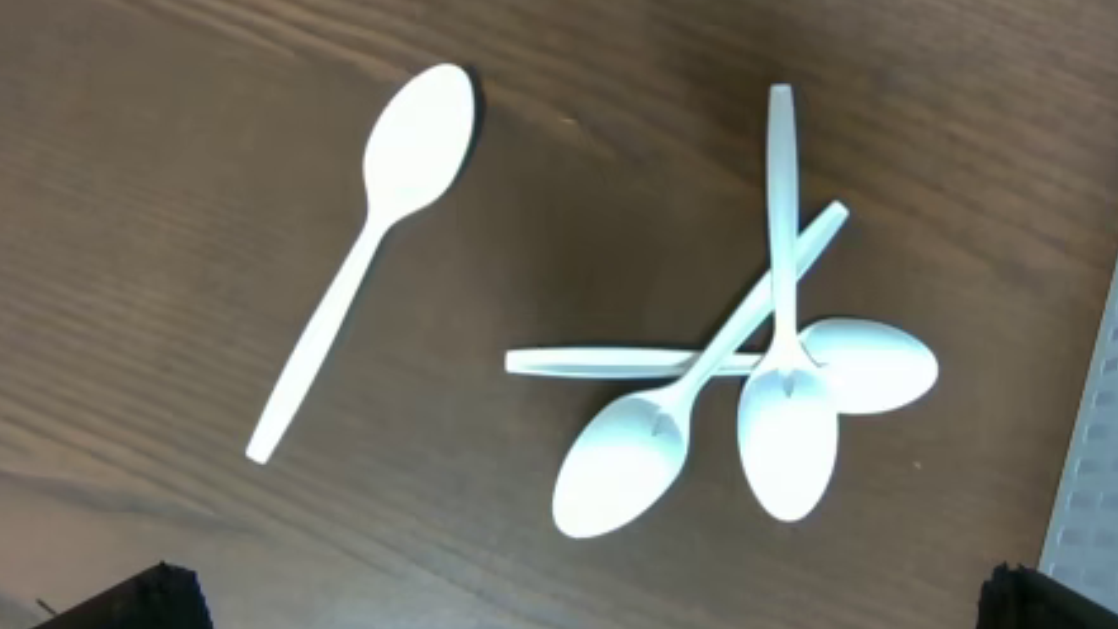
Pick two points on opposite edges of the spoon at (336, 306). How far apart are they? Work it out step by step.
Real span: about 17.1 cm
Edges: (259, 463), (457, 66)
Span in the image = sqrt((457 - 259)^2 + (463 - 66)^2) = 444 px
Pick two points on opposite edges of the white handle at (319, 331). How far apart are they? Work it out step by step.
Real span: about 10.0 cm
Edges: (256, 459), (374, 223)
Span in the image = sqrt((374 - 256)^2 + (459 - 223)^2) = 264 px
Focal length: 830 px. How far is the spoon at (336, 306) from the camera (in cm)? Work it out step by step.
Depth = focal length * real span / span in the image = 830 * 17.1 / 444 = 32.0 cm
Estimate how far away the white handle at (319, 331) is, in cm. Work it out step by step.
Depth = focal length * real span / span in the image = 830 * 10.0 / 264 = 31.4 cm
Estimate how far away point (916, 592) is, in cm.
30.8
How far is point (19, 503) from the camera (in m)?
0.303
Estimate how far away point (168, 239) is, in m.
0.324
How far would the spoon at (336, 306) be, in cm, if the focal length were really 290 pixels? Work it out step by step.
Depth = focal length * real span / span in the image = 290 * 17.1 / 444 = 11.2 cm
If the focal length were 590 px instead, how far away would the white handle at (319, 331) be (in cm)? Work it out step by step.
Depth = focal length * real span / span in the image = 590 * 10.0 / 264 = 22.3 cm
